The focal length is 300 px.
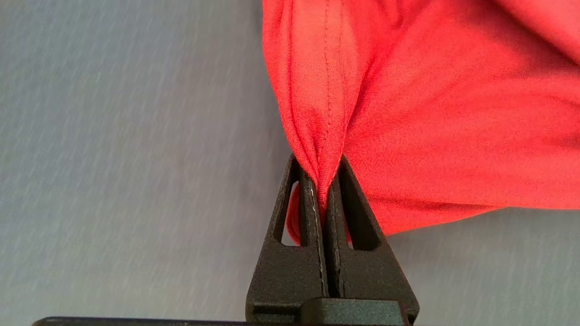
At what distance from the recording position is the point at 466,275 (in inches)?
5.55

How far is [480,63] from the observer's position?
0.14m

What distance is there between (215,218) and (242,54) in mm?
81

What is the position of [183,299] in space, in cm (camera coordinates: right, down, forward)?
(-5.2, 6.5, 14.0)

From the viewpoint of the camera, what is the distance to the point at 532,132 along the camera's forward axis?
137 mm

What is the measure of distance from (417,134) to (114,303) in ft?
0.54

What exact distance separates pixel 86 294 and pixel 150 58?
0.12 metres

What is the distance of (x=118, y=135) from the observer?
0.14m

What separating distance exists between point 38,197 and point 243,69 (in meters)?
0.12

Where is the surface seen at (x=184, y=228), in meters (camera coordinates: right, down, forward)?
(-0.052, 0.030, 0.141)

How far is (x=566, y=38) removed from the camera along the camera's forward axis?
0.431ft

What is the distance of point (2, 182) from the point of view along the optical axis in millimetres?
143

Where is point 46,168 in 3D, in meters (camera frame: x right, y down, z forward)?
(-0.121, 0.001, 0.143)

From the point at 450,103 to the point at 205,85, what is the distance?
0.385 feet

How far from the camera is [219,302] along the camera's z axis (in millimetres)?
140

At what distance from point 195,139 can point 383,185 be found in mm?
91

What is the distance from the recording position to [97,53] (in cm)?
14.6

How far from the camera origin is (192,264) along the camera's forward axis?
140 millimetres
